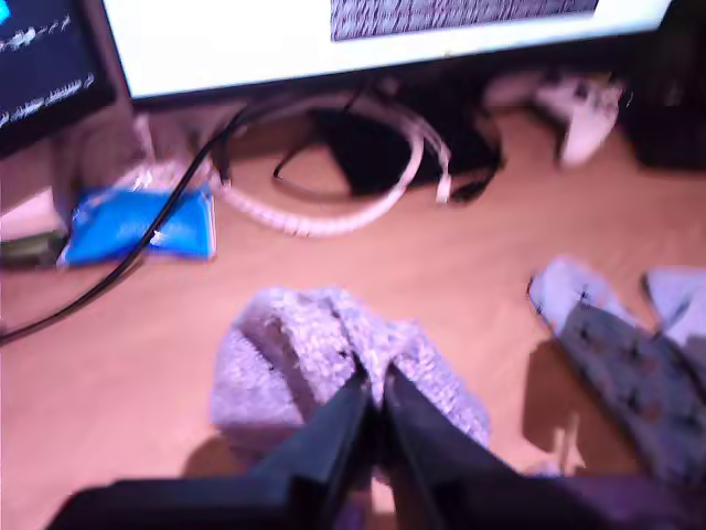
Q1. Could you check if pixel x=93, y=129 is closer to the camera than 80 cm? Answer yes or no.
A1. Yes

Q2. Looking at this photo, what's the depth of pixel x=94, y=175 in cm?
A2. 45.2

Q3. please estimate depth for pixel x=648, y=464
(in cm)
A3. 35.9

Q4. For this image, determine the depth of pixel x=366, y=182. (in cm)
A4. 50.2

